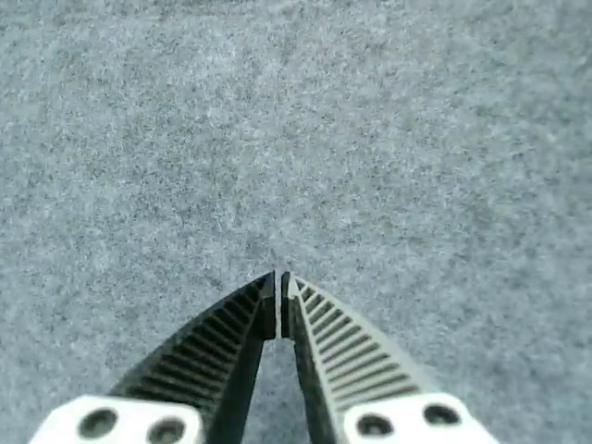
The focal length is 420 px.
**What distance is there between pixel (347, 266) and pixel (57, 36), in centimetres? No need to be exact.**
17 centimetres

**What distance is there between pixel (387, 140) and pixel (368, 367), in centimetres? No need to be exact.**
9 centimetres

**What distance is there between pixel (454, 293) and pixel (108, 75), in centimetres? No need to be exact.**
17 centimetres

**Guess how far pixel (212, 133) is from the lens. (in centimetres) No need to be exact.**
17 centimetres

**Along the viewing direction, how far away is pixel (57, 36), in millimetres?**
196 millimetres

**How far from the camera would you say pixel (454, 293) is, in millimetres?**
132 millimetres

